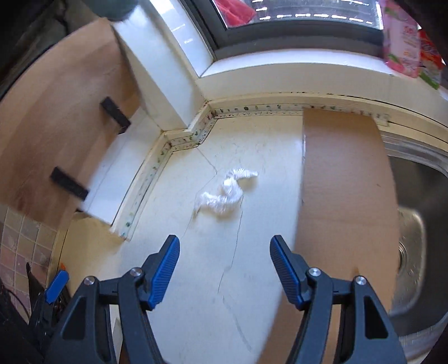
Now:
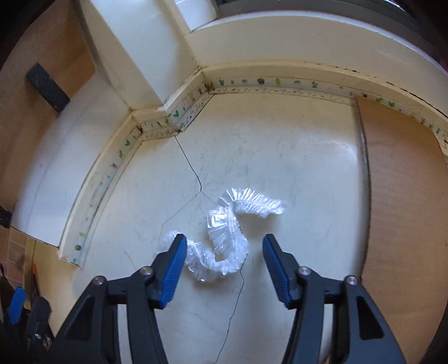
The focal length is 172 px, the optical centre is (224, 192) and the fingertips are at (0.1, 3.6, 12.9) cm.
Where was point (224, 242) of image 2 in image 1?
[231, 191]
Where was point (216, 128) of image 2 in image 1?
[221, 140]
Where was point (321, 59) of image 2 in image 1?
[281, 89]
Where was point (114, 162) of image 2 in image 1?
[154, 165]
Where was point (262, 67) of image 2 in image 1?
[246, 99]
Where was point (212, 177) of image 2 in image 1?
[222, 166]
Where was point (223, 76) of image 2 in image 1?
[222, 107]
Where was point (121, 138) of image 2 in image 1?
[158, 149]
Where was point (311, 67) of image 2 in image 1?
[275, 95]
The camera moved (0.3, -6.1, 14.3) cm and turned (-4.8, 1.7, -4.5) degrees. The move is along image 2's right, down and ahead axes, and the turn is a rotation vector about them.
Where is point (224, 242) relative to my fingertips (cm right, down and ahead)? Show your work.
Match in image 1: (231, 191)
Lens distortion: small
Corrected for the turn = (231, 191) rotated by (4.8, -1.7, 4.5) degrees = (227, 177)
Disparity in y = 177 - 242 = -65 px
Pixels from centre = 177 - 192 = -15 px
Depth = (focal length * move down - pixels from centre * move ahead) / disparity = (172 * (-6.1) - (-15) * 14.3) / (-65) = (-1049.2 - (-214.5)) / (-65) = -834.7 / (-65) = 12.8 cm
Right of the camera = (x - centre x) * depth / focal length = (224 - 224) * 12.8 / 172 = 0.0 cm
Down from the camera = (y - centre y) * depth / focal length = (242 - 192) * 12.8 / 172 = 3.7 cm
From the fingertips = (right, down, depth) - fingertips = (0.0, 3.7, 12.8) - (0.1, 3.6, 12.9) = (-0.1, 0.1, -0.1) cm
Would the fingertips close on that exact spot? yes
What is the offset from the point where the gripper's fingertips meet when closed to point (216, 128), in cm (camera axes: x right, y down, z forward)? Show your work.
Match in image 1: (221, 140)
Lens distortion: small
Corrected for the turn = (221, 140) rotated by (4.8, -1.7, 4.5) degrees = (221, 124)
Disparity in x = 221 - 216 = 5 px, too small to triangulate
Estimated depth: about 20.6 cm
Right of the camera: about -1.0 cm
Down from the camera: about -8.0 cm
From the fingertips = (right, down, depth) - fingertips = (-1.0, -8.0, 20.6) - (0.1, 3.6, 12.9) = (-1.1, -11.6, 7.7) cm
Would the fingertips close on that exact spot? no
